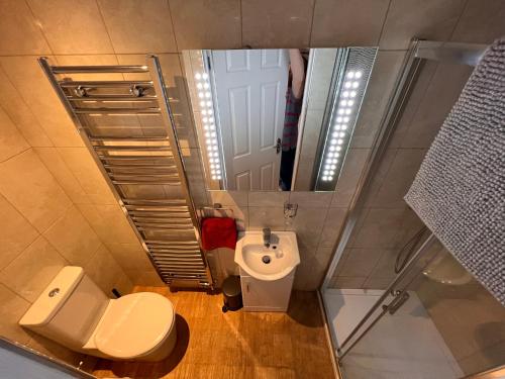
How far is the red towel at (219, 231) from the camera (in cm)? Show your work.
Edges: (200, 233), (238, 233)
Physical size ≈ 26.0 cm
Size in pixels = 238 - 200 = 38 px
Focal length ≈ 200 px
Depth = focal length × physical size / size in pixels = 200 × 26.0 / 38 = 136.8 cm
